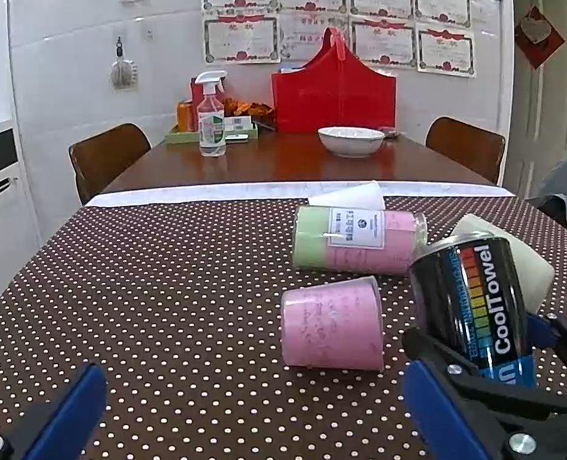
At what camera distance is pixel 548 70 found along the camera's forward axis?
1.787m

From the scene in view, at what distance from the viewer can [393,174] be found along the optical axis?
30.37 inches

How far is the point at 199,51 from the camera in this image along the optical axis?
1.282 metres

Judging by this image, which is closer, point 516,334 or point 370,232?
point 516,334

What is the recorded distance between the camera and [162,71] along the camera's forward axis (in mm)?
1294

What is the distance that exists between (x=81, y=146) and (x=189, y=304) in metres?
0.704

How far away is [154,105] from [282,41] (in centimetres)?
54.5

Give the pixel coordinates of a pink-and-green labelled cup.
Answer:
(356,241)

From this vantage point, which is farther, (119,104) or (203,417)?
(119,104)

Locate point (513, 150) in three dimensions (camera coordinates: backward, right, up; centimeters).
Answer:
(-222.0, 158.7, 57.0)

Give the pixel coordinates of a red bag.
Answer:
(334,93)

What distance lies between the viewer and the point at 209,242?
0.469m

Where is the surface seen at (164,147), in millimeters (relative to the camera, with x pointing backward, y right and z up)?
(-1076, -351, 252)

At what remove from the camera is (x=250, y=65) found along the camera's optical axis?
4.338 feet

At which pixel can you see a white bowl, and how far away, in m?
[351, 139], 0.870 m

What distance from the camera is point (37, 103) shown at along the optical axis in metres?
1.271

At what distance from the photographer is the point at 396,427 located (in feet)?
0.714

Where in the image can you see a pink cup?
(334, 327)

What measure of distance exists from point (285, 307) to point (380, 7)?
4.653ft

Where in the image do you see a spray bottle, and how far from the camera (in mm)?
(212,118), 897 mm

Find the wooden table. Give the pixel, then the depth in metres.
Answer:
(288,161), 0.858 metres

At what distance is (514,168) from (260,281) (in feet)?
8.251

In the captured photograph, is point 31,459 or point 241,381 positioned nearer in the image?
point 31,459
